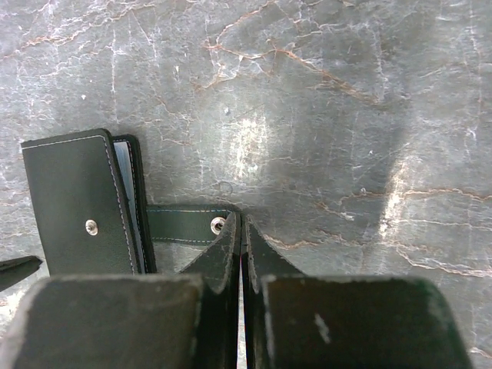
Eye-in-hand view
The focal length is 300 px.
Query: How far does the camera sit from the silver stud at pixel (91, 226)?
Result: The depth is 167 mm.
Query: how much left or right till im lined up with the card holder at pixel (89, 207)
Result: Maybe 83 mm left.
Query: Which way is the silver stud at pixel (91, 226), left or right of the gripper jaws?
Result: Going by the photo, left.
Query: Compute the distance along the gripper's forward axis from the finger tips to the card holder at pixel (89, 207).
Result: Still 15 mm.
